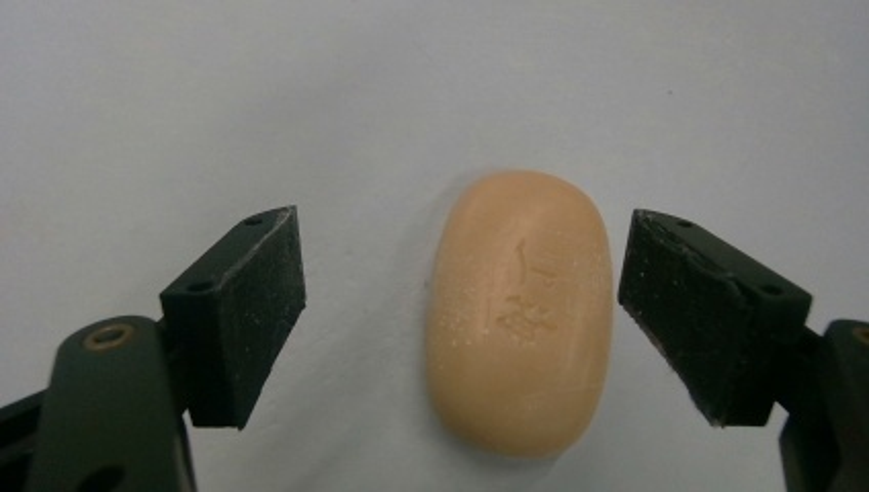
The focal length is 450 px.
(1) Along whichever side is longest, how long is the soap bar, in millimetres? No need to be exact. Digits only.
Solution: 89
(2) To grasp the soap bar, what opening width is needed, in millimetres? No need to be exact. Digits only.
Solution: 55
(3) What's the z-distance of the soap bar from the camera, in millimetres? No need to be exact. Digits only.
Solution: 133
